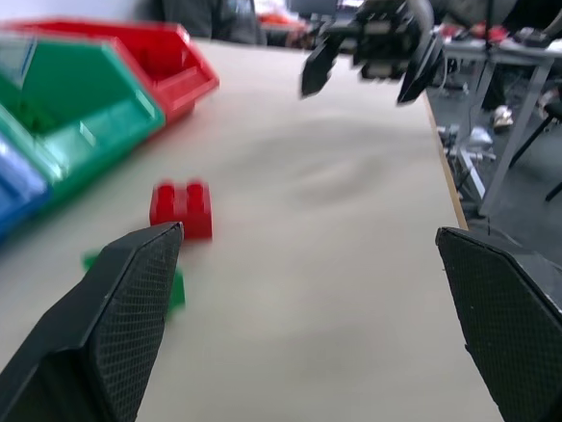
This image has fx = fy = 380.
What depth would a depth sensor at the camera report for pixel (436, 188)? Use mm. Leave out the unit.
291
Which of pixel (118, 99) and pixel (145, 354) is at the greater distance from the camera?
pixel (118, 99)
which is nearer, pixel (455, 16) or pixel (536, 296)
pixel (536, 296)
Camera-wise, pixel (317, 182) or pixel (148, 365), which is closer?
pixel (148, 365)
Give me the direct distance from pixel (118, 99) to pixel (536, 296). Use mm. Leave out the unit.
300
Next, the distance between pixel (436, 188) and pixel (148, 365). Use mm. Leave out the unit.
263
